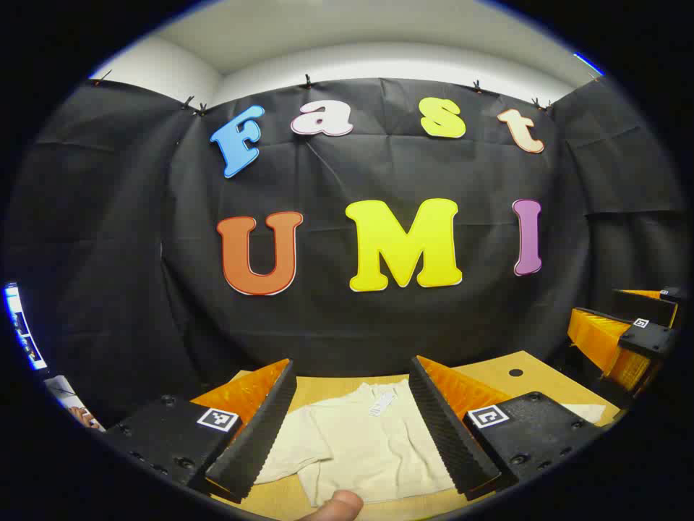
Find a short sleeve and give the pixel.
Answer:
(288, 447)

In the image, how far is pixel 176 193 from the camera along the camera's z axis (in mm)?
664

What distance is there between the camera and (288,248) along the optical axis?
2.247 ft

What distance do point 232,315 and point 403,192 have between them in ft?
2.328

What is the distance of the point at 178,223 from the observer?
66.5 cm

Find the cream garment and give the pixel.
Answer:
(357,449)

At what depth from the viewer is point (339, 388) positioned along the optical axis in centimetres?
61.4

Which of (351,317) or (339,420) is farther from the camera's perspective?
(351,317)

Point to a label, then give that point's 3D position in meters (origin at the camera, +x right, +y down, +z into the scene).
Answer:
(382, 403), at (0.092, 0.444, 0.517)

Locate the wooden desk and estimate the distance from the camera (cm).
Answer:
(509,365), 58.2 cm

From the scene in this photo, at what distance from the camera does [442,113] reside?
0.666m

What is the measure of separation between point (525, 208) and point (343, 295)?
73.7 cm

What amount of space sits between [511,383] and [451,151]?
0.900m

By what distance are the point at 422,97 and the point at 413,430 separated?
1.241 m

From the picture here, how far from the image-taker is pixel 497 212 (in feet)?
2.127

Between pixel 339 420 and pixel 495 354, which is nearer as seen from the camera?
pixel 339 420

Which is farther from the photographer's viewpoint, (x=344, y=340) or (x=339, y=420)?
(x=344, y=340)

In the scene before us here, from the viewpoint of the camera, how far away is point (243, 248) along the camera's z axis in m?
0.692

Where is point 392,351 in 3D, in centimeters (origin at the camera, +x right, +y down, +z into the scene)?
(14.0, 32.2, 66.2)

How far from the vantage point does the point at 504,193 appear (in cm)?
64.7

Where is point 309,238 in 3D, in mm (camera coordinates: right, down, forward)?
(-112, -75, 684)
